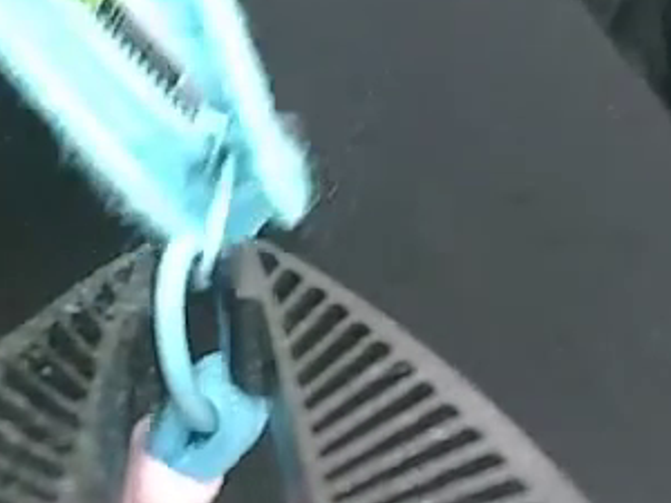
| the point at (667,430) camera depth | 0.386 meters |
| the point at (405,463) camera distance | 0.096 meters |
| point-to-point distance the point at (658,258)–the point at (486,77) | 0.101 meters |
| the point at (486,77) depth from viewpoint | 0.418 meters |
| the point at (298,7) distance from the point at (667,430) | 0.204 meters |
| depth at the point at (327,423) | 0.101 meters |
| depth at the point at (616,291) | 0.403 meters |
